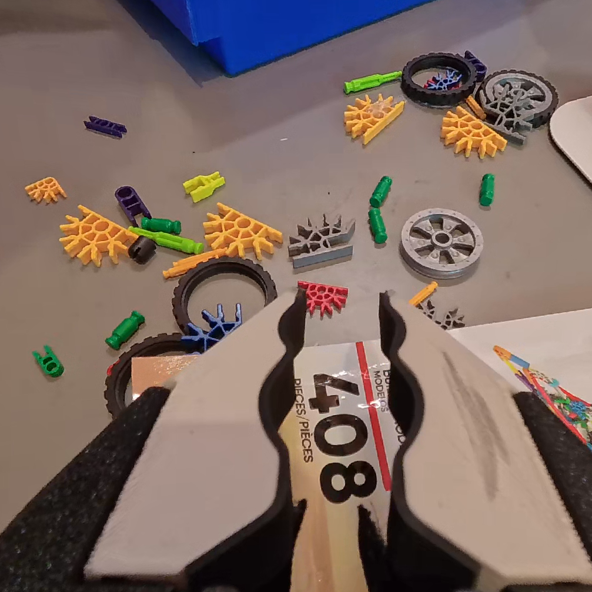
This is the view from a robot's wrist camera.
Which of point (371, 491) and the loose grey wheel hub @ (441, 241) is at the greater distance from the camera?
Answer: The loose grey wheel hub @ (441, 241)
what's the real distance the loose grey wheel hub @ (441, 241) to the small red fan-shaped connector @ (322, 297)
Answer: Approximately 2.6 inches
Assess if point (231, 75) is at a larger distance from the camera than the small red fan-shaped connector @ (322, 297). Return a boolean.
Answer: True
